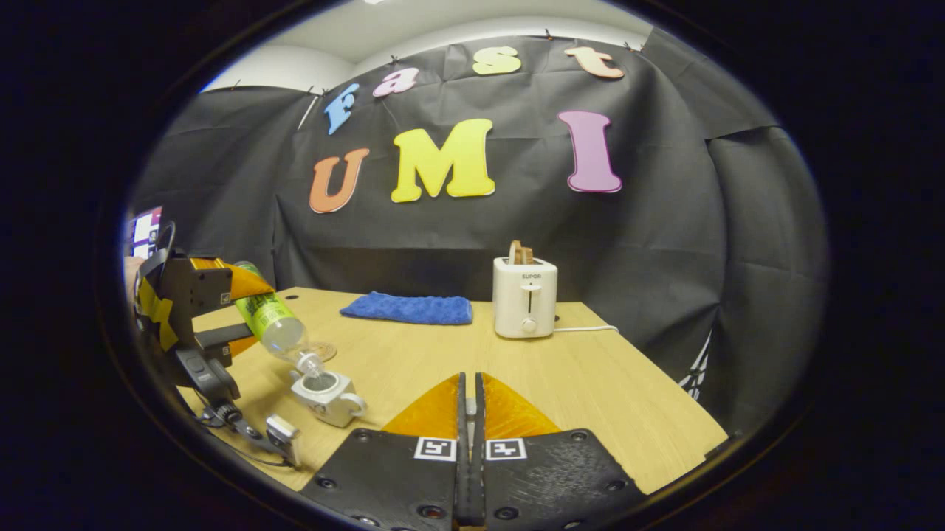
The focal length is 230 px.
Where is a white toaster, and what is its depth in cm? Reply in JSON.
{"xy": [526, 298], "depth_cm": 43.1}
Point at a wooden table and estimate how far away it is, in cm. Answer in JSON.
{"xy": [590, 383], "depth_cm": 27.2}
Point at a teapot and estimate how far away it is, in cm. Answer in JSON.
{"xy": [324, 394], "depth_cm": 16.3}
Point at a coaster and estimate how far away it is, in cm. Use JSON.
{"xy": [322, 349], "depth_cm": 34.7}
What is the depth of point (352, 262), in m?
0.750
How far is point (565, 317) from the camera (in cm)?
55.1
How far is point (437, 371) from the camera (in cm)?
33.5
